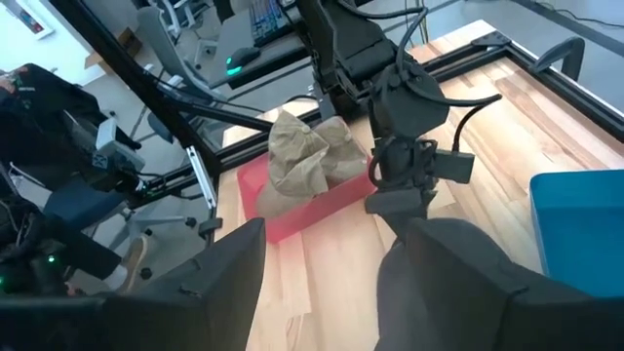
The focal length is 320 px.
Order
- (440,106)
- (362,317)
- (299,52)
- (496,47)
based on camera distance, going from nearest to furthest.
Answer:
(440,106), (362,317), (496,47), (299,52)

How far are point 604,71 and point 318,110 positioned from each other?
1.820m

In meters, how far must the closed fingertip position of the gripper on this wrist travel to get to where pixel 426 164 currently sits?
0.305

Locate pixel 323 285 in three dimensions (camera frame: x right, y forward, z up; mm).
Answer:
(23, 519, -177)

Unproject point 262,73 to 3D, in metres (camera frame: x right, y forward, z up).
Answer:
(-0.155, 1.051, 0.346)

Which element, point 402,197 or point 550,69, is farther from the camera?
point 550,69

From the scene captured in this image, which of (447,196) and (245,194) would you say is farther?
(245,194)

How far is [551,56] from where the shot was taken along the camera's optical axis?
0.597m

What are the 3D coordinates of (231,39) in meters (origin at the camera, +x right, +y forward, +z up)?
(-0.302, 1.224, 0.536)

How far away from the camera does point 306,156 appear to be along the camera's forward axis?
1.879 feet

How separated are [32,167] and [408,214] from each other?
2.035 metres

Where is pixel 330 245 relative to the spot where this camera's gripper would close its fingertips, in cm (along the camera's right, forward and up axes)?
(2.6, 45.4, -10.2)

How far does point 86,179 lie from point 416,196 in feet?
2.698

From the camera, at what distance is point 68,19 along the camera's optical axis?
1.743ft

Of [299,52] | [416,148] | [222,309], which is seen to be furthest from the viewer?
[299,52]

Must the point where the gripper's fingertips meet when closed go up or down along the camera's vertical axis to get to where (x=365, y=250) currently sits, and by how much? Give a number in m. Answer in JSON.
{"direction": "down", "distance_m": 0.103}

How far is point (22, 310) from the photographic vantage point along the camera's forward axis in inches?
1.36

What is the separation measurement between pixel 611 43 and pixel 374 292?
2270 mm

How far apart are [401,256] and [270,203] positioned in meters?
0.270

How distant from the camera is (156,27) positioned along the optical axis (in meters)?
2.051

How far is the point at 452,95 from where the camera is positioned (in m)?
0.686

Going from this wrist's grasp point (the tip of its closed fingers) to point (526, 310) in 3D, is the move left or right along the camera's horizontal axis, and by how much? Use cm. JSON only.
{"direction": "right", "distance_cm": 2.9}

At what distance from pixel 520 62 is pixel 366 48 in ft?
1.564

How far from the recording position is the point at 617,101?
5.032ft

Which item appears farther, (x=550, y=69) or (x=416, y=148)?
(x=550, y=69)

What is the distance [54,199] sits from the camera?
1761 millimetres

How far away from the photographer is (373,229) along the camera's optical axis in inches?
21.60
